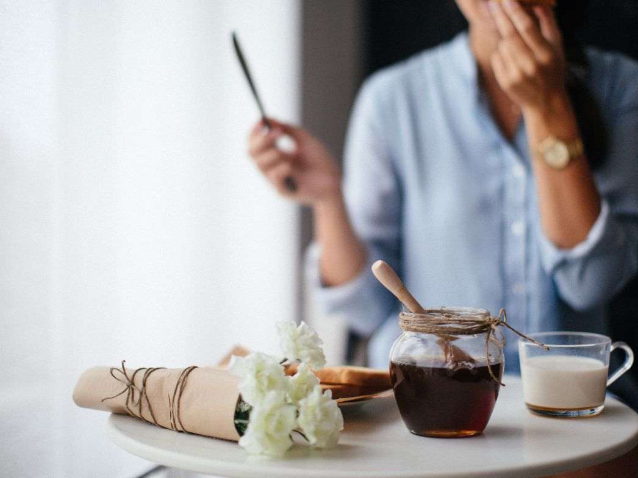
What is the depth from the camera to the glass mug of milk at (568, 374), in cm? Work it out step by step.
Opposite edges: (519, 362), (633, 362)
Actual size across the view: about 11.1 cm
Apparent size = 633 - 519 = 114 px
Focal length: about 750 px
Depth = focal length * actual size / apparent size = 750 * 11.1 / 114 = 73.0 cm
